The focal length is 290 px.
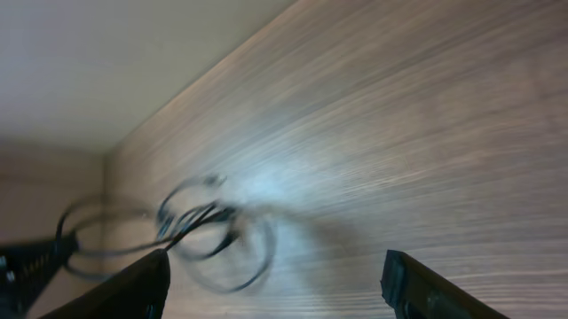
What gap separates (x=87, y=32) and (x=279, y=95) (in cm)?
37.6

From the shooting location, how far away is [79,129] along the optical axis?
2.725 feet

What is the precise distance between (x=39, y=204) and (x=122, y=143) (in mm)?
281

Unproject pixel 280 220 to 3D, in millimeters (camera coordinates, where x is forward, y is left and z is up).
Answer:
(492, 0, -105)

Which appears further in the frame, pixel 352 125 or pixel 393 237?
pixel 352 125

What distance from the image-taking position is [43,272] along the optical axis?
0.963ft

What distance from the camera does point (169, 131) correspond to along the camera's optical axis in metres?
0.760

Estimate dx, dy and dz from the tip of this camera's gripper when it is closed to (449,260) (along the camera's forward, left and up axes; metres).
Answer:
(0.236, -0.196, -0.084)

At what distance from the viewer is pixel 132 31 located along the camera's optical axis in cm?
54.6

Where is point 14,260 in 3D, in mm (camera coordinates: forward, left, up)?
(290, 271, -104)

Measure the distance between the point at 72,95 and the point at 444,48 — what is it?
30.69 inches

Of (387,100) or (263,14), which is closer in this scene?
(387,100)

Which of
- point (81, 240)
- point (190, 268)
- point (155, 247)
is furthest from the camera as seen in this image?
point (81, 240)

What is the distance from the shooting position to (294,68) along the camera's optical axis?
52.2 centimetres

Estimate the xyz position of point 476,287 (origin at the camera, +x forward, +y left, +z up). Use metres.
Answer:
(0.313, -0.214, -0.142)

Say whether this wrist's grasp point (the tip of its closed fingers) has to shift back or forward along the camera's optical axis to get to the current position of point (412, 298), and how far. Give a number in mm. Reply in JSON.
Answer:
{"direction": "back", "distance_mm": 17}

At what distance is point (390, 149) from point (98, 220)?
37.31 inches

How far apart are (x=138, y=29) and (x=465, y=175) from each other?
595mm

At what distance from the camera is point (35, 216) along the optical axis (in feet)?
2.674

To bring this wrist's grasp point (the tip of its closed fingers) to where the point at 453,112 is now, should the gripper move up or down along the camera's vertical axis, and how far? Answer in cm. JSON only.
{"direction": "up", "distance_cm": 9.2}

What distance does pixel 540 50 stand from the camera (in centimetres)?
30.8

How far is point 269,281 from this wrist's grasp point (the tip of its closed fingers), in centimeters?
43.0

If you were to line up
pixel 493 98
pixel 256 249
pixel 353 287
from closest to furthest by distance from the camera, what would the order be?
pixel 493 98
pixel 353 287
pixel 256 249

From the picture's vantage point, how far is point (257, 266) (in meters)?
0.508

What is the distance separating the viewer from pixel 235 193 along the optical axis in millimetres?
568

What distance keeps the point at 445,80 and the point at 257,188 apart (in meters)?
0.341

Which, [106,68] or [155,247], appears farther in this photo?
[155,247]
